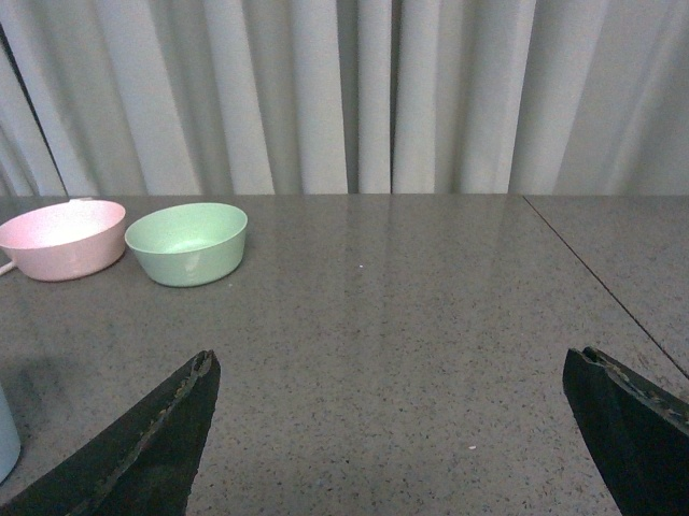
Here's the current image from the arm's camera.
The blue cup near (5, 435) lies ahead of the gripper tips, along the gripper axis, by 3 inches.
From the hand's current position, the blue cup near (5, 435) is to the left.
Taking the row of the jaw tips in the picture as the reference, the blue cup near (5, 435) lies below it.
